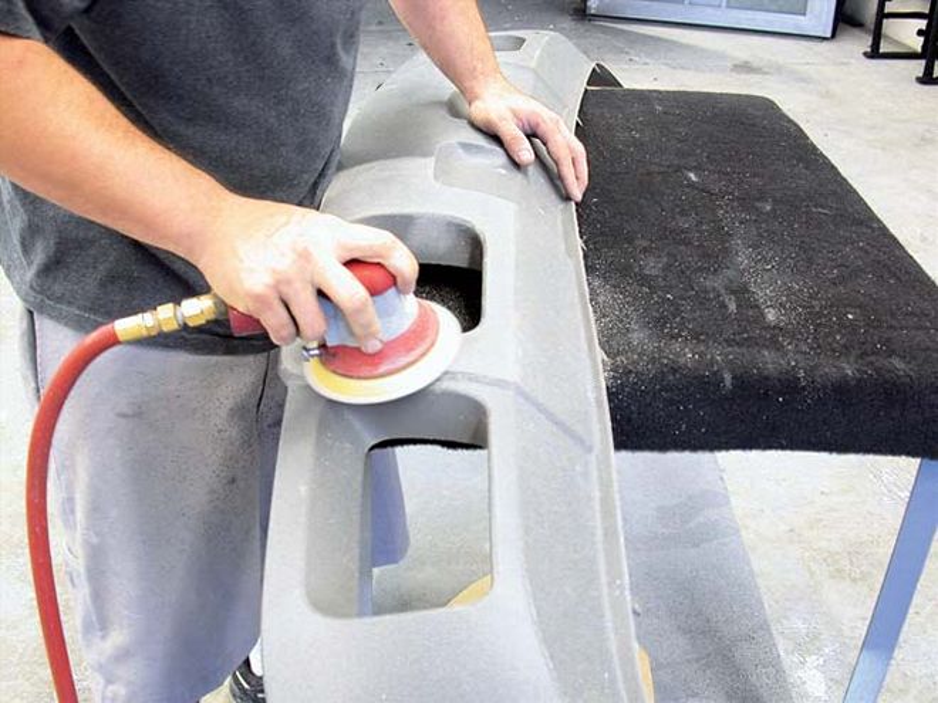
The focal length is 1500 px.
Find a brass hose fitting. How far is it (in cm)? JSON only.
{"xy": [169, 318], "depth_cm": 135.5}
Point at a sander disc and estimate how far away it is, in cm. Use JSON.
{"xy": [395, 378], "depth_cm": 140.0}
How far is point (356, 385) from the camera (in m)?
1.396
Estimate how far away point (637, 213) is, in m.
2.013
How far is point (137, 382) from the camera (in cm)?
161.5
